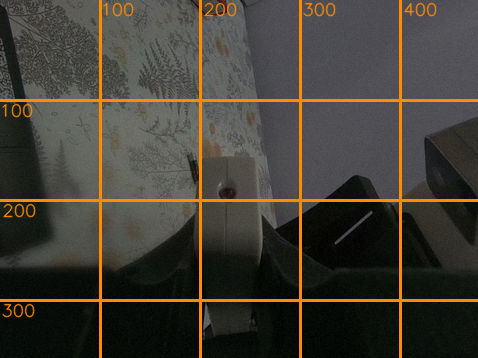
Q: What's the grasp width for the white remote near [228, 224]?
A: 1.9 centimeters
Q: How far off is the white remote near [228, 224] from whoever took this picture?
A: 8.1 centimeters
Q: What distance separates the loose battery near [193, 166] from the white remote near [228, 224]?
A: 32.4 centimeters
